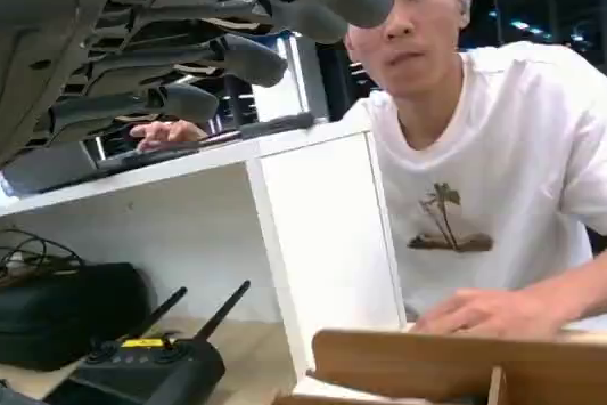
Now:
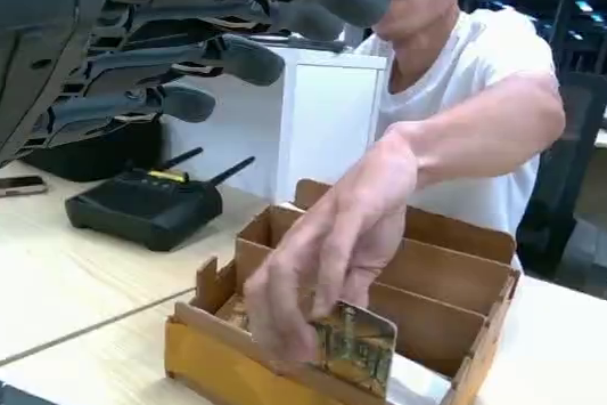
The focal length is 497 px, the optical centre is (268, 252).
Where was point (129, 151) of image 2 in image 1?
[106, 312]
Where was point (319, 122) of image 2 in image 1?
[314, 223]
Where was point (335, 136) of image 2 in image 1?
[340, 232]
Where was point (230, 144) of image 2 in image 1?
[214, 265]
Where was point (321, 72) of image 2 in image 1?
[296, 155]
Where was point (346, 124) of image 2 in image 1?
[349, 213]
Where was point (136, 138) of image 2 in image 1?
[110, 295]
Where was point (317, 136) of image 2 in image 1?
[317, 241]
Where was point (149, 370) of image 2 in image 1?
out of view
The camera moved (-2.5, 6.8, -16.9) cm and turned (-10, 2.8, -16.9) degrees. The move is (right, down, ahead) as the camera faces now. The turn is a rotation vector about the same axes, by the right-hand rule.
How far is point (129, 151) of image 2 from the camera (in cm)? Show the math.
In image 1: (106, 312)
Lens distortion: small
With the camera's turn undone = (106, 312) rotated by (10, -2.8, 16.9) degrees = (81, 172)
Parallax in x = 81 − 129 = -48 px
Pixels from centre = 81 − 268 = -187 px
Depth = (focal length × move right − pixels from centre × move ahead) ÷ parallax = (497 × (-2.5) − (-187) × (-16.9)) ÷ (-48) = (-1242.5 − 3160.3) ÷ (-48) = -4402.8 ÷ (-48) = 91.7 cm
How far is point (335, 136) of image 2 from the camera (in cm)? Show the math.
In image 1: (340, 232)
Lens distortion: small
With the camera's turn undone = (340, 232) rotated by (10, -2.8, 16.9) degrees = (332, 164)
Parallax in y = 164 − 136 = 28 px
Pixels from centre = 164 − 252 = -88 px
Depth = (focal length × move down − pixels from centre × move ahead) ÷ parallax = (497 × 6.8 − (-88) × (-16.9)) ÷ 28 = (3379.6 − 1487.2) ÷ 28 = 1892.4 ÷ 28 = 67.6 cm
